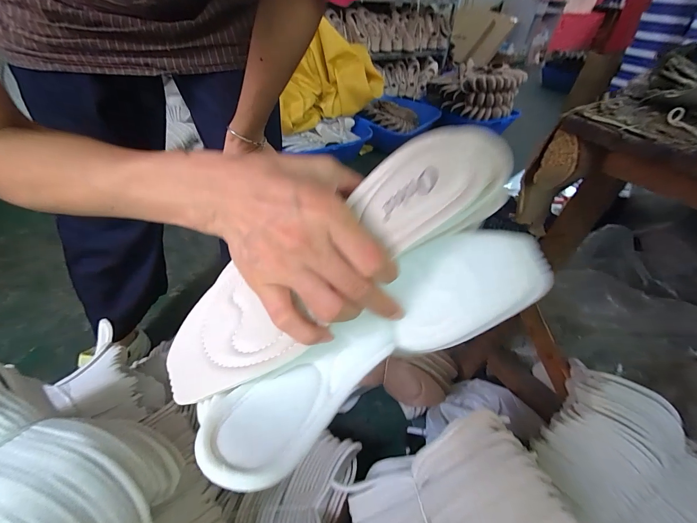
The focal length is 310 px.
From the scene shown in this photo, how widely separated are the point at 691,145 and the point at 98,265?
34.47 inches

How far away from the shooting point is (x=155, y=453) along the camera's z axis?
34.7 centimetres

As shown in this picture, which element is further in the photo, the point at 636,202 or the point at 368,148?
the point at 368,148

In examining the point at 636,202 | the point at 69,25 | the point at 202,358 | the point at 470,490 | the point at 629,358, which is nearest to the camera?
the point at 202,358

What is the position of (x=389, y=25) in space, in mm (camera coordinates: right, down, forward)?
(266, -1525, 2003)

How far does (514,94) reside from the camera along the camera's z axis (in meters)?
1.968

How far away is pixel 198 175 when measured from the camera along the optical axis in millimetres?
205

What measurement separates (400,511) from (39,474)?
1.189 ft

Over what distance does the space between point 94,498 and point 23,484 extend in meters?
0.055

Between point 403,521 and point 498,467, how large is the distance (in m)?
0.128

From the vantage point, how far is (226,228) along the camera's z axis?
201mm

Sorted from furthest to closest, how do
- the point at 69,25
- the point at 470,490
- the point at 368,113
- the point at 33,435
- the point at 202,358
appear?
the point at 368,113 → the point at 69,25 → the point at 470,490 → the point at 33,435 → the point at 202,358

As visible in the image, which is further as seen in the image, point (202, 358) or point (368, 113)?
point (368, 113)

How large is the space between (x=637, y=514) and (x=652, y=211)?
75.3 centimetres

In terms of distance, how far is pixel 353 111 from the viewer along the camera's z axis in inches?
64.79

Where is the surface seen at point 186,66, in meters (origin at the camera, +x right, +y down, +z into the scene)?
(-0.230, -0.276, 0.439)

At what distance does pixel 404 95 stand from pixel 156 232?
2.185 metres

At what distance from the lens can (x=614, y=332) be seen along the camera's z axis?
2.003ft

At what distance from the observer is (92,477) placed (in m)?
0.284

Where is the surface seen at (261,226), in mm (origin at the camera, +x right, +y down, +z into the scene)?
(-52, -21, 183)

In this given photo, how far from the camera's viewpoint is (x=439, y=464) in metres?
0.367

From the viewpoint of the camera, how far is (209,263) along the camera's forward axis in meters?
1.084

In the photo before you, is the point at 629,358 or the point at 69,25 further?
the point at 629,358
